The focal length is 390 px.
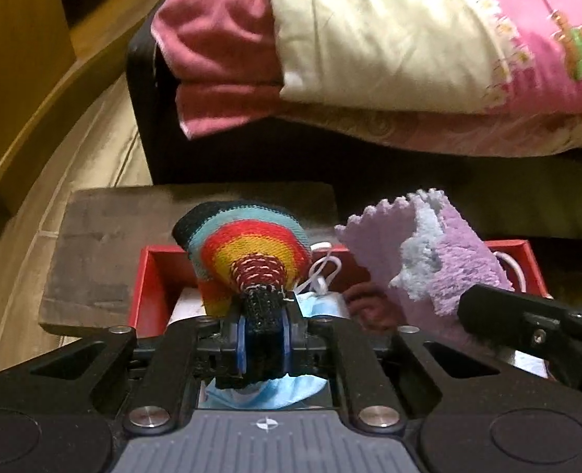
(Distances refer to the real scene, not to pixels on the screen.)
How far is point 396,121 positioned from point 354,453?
0.30m

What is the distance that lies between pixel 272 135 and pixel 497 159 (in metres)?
0.22

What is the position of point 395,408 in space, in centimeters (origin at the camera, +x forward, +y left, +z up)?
(6.4, -1.9, -3.1)

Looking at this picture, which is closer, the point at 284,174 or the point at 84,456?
the point at 84,456

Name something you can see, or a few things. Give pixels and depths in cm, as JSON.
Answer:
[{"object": "striped sock", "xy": [250, 246], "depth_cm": 13.7}, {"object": "red box", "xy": [151, 277], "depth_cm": 23.8}]

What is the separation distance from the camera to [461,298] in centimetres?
12.6

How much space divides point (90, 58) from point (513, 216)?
2.699 ft

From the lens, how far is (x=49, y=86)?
60.0 cm

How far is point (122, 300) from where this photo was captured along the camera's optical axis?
289 mm

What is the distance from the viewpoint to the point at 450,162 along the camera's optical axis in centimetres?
34.8

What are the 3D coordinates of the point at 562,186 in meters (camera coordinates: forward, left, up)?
(0.375, -0.322, 0.053)

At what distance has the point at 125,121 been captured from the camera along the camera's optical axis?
0.75m

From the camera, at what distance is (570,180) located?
1.209ft

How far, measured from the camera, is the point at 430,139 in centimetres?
31.9

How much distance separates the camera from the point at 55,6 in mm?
534

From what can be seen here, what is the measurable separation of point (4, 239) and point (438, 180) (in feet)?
2.28

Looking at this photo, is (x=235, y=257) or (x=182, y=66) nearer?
(x=235, y=257)

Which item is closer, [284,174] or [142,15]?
[284,174]
